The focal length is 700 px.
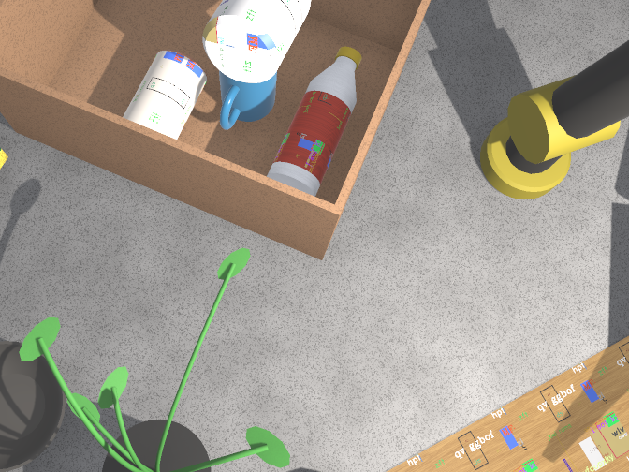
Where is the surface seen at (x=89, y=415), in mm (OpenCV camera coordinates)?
(-191, 152, 581)

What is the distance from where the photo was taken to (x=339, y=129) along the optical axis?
31.72 inches

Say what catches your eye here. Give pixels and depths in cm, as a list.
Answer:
- can (168, 93): 78.0 cm
- bottle (318, 125): 78.9 cm

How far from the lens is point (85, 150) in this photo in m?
0.777

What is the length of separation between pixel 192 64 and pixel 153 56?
94 millimetres

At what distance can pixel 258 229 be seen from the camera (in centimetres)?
79.7

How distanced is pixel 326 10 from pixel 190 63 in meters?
0.193

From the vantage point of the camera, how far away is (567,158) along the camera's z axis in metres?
0.835

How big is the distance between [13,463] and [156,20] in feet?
1.800

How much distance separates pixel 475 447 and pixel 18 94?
132.2 cm

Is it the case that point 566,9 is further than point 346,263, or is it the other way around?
point 566,9

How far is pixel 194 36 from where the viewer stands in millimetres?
876

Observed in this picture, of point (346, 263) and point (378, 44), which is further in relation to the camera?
point (378, 44)

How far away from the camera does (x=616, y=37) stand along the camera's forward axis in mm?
929

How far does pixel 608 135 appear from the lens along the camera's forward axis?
740 mm

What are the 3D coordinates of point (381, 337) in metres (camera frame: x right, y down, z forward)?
(0.075, 0.115, 0.791)

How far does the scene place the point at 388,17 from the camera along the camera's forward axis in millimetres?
837
